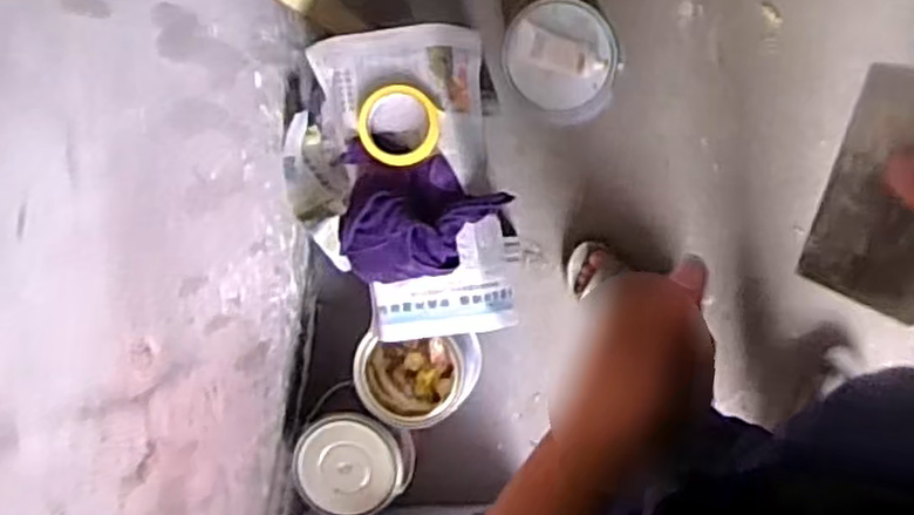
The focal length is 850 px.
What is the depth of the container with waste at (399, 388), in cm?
124.3
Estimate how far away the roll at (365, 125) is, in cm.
104.0
